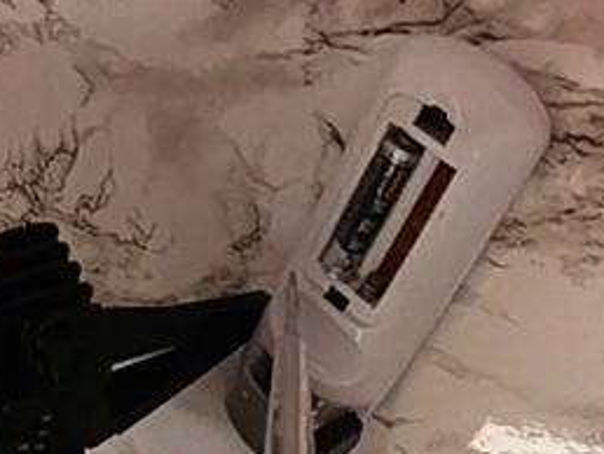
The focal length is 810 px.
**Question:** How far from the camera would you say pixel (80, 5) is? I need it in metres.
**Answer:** 0.315 metres.

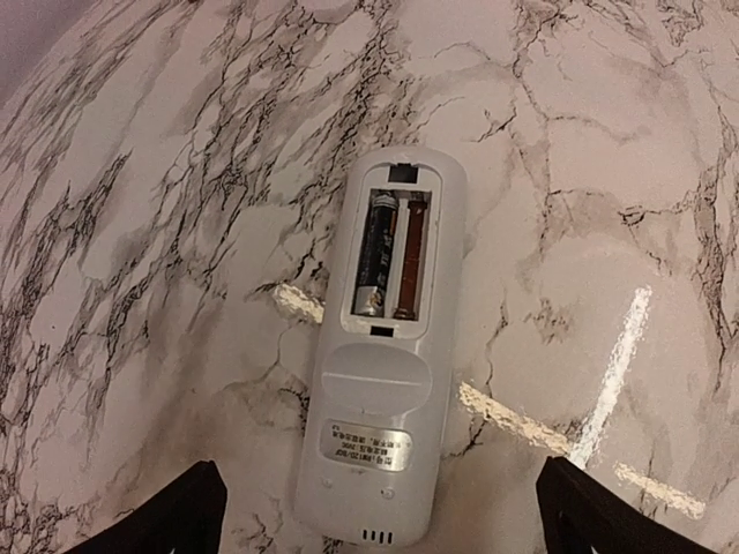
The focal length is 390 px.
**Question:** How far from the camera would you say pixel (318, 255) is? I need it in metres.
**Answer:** 0.151 metres.

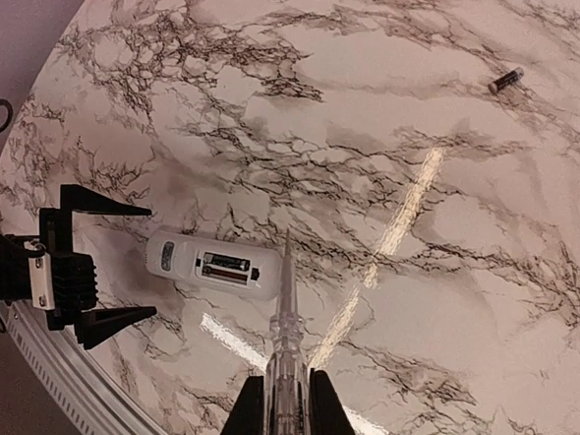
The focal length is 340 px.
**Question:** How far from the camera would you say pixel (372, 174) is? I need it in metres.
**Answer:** 0.286 metres.

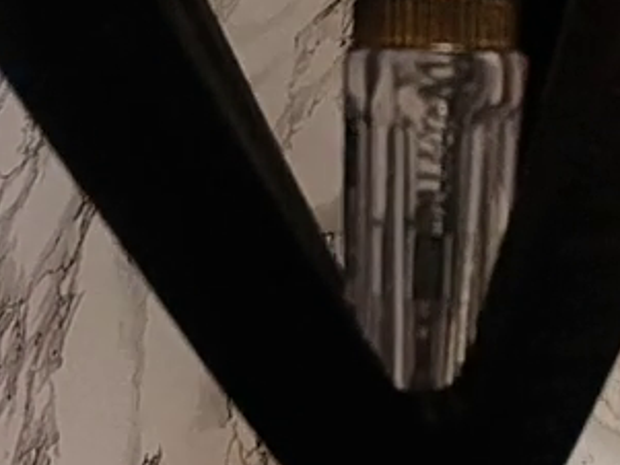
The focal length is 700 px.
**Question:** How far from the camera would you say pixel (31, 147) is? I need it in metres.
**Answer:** 0.505 metres.

